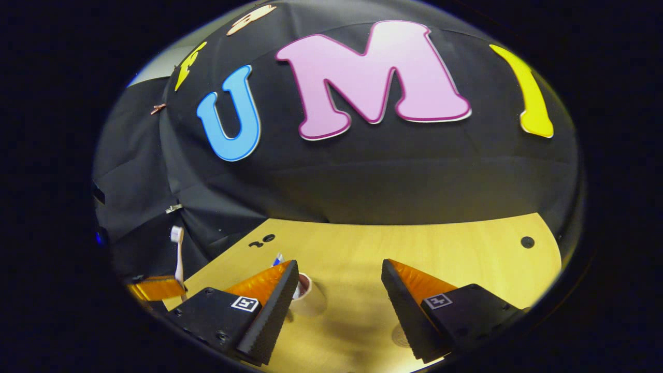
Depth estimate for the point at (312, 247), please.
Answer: 45.5 centimeters.
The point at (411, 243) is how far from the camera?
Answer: 37.3 centimeters.
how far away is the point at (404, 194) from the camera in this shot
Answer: 37.5 centimeters.
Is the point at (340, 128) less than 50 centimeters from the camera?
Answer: Yep.
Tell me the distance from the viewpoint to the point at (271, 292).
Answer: 8.8 centimeters.
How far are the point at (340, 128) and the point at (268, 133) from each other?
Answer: 19.6 centimeters.
